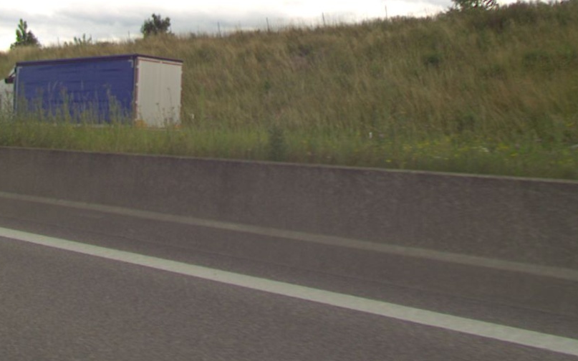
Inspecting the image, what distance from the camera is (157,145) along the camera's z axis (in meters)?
9.02

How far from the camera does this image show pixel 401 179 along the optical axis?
6.09 m

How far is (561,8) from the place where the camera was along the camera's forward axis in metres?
41.7

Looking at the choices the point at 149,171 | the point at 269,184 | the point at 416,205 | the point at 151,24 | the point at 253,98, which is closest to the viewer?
the point at 416,205

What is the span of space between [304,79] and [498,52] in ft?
37.3

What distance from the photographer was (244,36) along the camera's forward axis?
55117 mm

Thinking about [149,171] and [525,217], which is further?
[149,171]

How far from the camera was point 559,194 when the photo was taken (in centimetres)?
543

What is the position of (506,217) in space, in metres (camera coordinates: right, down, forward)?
(1.58, 0.24, 5.58)

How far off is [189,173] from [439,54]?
117 ft

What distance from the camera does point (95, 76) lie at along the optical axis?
2732cm

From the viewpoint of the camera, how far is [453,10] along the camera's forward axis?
54453mm

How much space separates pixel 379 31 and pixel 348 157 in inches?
1638

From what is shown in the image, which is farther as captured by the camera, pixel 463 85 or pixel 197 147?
pixel 463 85

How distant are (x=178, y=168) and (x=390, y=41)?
39.0 metres

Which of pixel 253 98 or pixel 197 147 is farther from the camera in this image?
pixel 253 98

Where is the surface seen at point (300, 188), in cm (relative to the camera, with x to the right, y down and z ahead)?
(9, 7, 660)

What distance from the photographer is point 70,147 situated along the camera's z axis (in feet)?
31.0

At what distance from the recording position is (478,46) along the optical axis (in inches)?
1623

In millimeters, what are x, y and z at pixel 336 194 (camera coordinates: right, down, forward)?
(407, 107, 6384)

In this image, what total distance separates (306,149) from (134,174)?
79.0 inches

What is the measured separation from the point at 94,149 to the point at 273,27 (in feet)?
152

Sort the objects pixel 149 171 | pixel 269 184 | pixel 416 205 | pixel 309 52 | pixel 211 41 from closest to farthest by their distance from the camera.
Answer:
pixel 416 205
pixel 269 184
pixel 149 171
pixel 309 52
pixel 211 41
